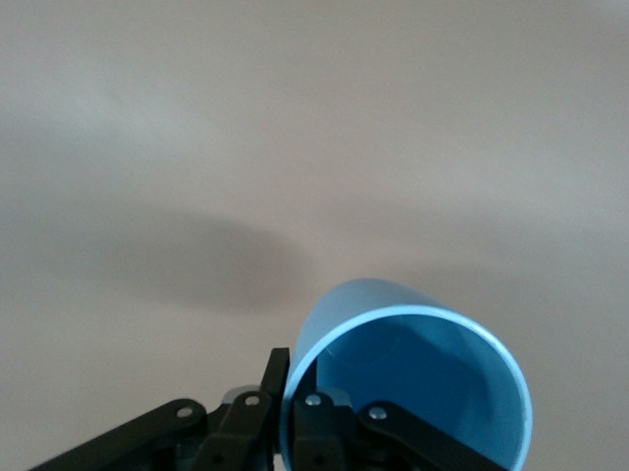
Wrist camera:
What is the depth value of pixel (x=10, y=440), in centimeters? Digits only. 33.1
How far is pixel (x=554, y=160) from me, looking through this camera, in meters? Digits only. 0.307
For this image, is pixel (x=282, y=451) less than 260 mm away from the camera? yes
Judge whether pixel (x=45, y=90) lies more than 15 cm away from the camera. yes
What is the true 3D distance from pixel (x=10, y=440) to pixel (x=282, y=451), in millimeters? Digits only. 347
